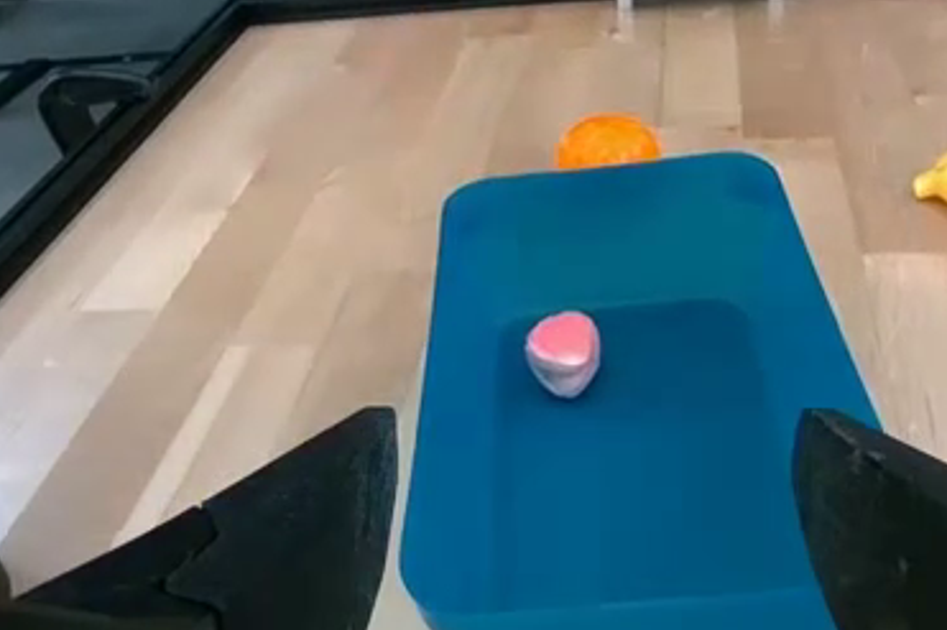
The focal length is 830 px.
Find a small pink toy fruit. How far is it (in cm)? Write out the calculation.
Location: (560, 345)
Edges: (562, 312), (562, 396)
Size in the image = 396 - 312 = 84 px
Actual size ≈ 3.2 cm
Depth = focal length * actual size / size in the image = 830 * 3.2 / 84 = 31.6 cm
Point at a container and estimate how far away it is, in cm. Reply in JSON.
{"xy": [606, 572], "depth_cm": 26.5}
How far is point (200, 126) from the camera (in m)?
0.550
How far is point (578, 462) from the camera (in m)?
0.300
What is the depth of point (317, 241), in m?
0.432
